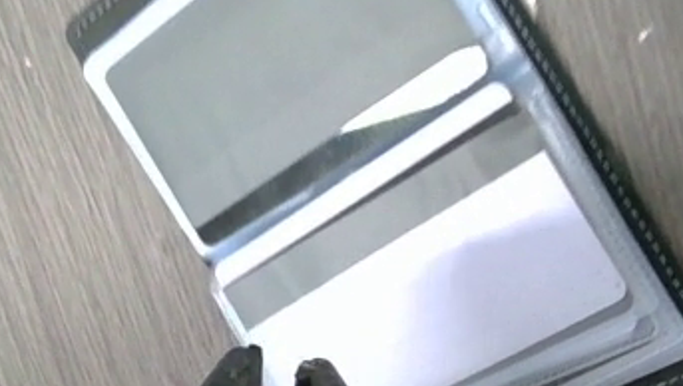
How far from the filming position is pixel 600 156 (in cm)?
19.8

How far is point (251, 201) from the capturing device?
8.51 inches

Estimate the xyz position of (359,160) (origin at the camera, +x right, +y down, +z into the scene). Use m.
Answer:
(0.004, -0.007, 0.204)

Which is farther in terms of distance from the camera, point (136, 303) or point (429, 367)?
point (136, 303)

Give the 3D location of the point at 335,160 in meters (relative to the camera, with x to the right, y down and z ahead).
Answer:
(-0.002, -0.007, 0.206)

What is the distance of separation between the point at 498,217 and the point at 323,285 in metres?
0.04

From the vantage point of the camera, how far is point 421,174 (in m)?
0.20

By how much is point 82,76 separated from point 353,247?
9.4 centimetres

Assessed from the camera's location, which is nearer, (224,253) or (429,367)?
(429,367)

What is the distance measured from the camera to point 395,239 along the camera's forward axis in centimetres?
20.1

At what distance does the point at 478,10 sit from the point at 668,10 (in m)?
0.04

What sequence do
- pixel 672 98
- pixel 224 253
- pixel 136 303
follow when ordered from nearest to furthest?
1. pixel 672 98
2. pixel 224 253
3. pixel 136 303

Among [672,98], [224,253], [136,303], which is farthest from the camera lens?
[136,303]

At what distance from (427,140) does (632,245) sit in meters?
0.05

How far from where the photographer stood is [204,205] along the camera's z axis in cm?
22.1

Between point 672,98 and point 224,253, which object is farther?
point 224,253

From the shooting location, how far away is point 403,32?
0.20 m

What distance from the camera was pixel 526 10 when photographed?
0.20 meters

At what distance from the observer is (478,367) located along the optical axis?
7.73 inches

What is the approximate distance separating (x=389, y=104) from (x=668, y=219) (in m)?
0.07

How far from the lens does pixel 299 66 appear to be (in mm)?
208

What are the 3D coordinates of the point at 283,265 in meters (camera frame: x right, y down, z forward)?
(-0.014, 0.018, 0.211)

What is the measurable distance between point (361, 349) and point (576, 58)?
8.3 cm
